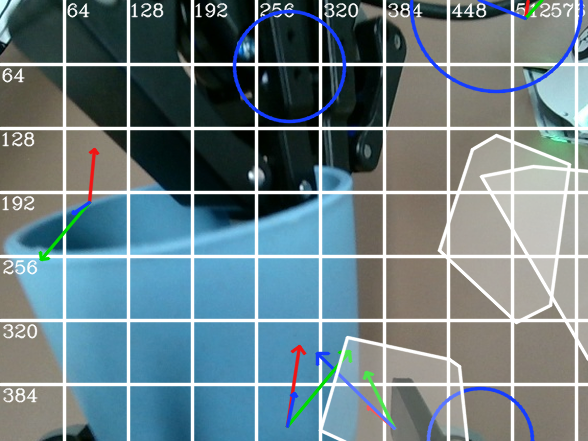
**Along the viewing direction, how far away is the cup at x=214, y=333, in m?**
0.090

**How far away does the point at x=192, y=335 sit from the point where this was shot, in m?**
0.089

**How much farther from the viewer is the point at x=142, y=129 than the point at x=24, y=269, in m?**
0.023

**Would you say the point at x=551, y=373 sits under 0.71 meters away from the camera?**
Yes.

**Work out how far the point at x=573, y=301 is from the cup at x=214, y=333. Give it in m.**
0.596

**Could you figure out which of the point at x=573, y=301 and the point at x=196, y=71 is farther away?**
point at x=573, y=301

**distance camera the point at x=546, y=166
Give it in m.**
0.656

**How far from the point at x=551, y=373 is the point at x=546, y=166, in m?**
0.343

